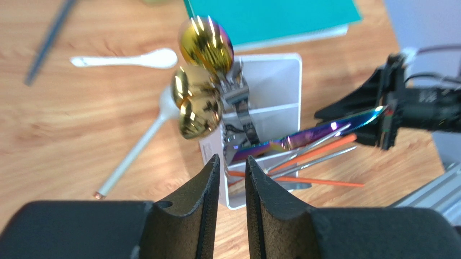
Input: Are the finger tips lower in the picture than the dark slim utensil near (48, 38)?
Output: Yes.
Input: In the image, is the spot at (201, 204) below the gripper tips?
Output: Yes.
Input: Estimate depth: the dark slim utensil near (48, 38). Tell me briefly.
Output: 28.5 centimeters, roughly.
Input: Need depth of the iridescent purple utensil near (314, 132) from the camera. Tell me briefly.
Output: I'd say 26.1 centimeters.
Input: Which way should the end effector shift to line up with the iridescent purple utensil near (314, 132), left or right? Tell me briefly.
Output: Right, judging by the image.
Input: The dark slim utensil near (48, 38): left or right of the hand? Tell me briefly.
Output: Easy: left.
